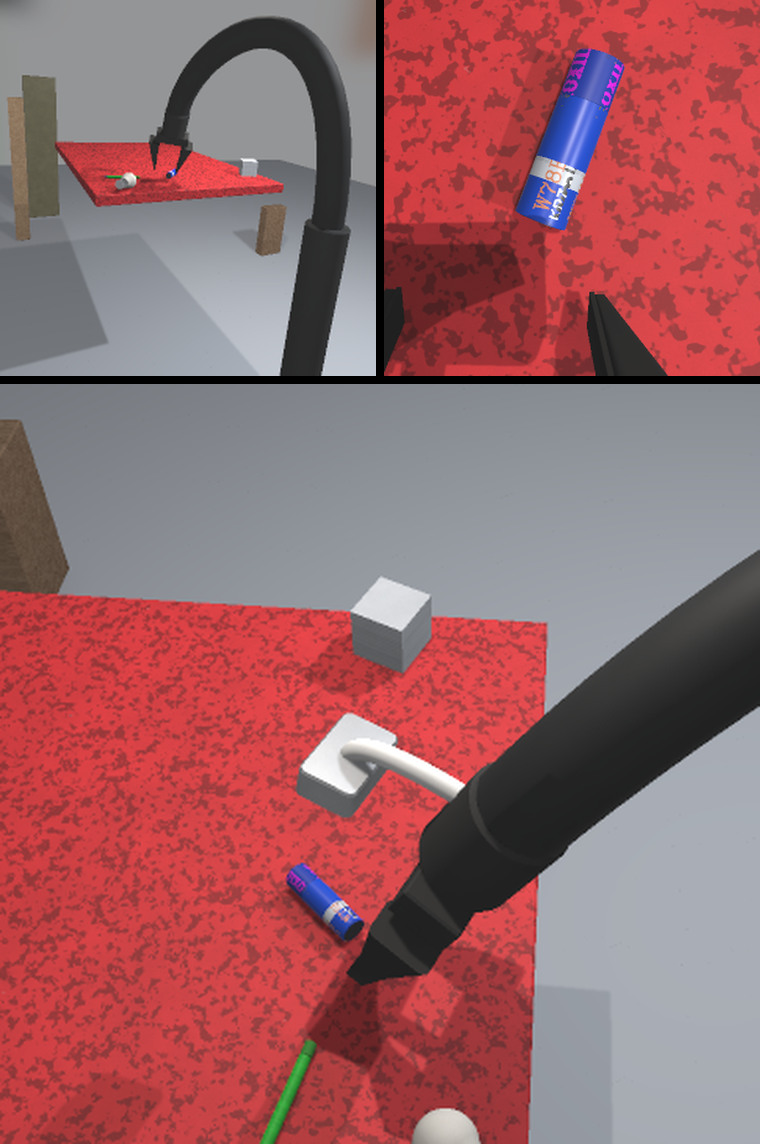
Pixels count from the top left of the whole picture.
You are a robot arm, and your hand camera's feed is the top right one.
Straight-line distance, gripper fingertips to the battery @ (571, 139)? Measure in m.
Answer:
0.065 m
